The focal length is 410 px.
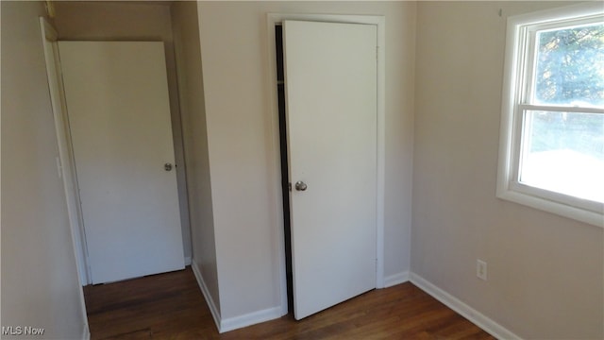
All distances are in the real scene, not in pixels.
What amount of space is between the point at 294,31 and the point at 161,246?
2.18m

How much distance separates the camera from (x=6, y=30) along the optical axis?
1.55m

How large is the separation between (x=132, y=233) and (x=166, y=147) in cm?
77

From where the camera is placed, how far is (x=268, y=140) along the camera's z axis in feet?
8.45

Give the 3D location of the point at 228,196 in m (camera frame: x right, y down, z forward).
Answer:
(-0.45, 0.17, 2.54)

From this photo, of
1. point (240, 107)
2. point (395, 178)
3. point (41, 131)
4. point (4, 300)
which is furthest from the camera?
point (395, 178)

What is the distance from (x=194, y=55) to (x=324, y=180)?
114cm

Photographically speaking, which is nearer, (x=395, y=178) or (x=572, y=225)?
(x=572, y=225)

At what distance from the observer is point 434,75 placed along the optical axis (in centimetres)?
280

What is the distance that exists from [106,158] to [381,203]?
217 cm

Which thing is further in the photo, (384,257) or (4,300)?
(384,257)

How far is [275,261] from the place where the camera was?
9.02ft

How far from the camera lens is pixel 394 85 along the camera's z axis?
9.62ft

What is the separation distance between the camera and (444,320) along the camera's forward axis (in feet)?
8.93

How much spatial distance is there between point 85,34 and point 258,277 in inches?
89.1

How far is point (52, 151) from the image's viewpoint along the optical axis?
2.26 m

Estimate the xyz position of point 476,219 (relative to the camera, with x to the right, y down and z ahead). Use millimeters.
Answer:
(1093, 311, 2594)

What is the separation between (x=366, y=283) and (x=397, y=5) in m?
2.00

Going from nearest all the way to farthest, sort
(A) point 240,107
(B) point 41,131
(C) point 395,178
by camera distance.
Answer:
(B) point 41,131 → (A) point 240,107 → (C) point 395,178

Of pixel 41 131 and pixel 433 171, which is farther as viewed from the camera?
pixel 433 171

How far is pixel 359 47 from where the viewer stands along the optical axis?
2.68 metres

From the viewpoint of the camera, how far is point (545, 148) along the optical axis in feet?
7.21

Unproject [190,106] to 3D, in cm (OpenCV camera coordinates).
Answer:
(-82, -47, 304)
